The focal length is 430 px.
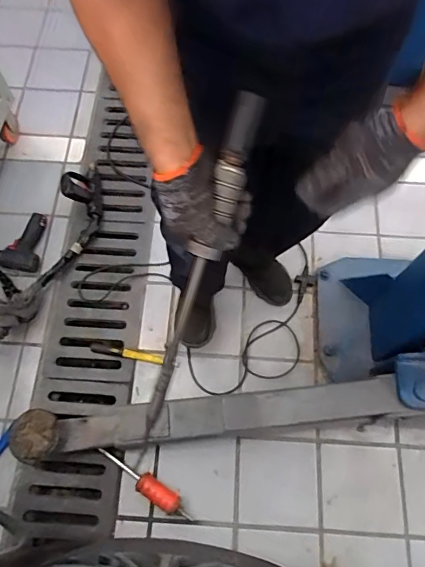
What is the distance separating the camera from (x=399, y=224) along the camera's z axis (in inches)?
53.07

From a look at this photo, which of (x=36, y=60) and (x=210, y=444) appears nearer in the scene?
(x=210, y=444)

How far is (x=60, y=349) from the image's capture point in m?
1.24

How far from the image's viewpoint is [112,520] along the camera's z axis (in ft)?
3.55

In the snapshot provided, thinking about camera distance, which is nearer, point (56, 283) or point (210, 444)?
point (210, 444)

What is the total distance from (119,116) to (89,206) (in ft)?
1.29

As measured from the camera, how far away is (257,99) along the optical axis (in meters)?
0.52

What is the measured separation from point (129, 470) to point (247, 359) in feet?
1.39

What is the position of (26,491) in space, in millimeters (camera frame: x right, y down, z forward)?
(-476, 531, 1105)

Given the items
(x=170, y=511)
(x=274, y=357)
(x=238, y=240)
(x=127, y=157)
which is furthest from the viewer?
(x=127, y=157)

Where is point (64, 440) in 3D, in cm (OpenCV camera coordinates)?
(-37.3, 39.8, 109.5)

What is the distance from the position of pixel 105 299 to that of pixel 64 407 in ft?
1.05

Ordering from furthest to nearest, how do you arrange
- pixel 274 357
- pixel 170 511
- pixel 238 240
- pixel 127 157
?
pixel 127 157 → pixel 274 357 → pixel 170 511 → pixel 238 240

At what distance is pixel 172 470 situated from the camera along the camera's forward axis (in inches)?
44.07

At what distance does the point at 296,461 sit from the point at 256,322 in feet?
1.28

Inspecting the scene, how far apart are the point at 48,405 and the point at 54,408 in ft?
0.06

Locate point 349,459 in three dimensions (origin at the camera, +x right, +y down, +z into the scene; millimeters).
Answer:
(351, 452, 1112)

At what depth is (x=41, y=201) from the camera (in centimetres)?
152.9

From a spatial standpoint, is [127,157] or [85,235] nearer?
[85,235]

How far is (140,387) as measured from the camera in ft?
3.88

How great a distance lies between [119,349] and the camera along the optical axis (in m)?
1.22

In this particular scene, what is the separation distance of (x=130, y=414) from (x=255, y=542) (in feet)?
1.41

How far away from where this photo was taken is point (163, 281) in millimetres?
1306
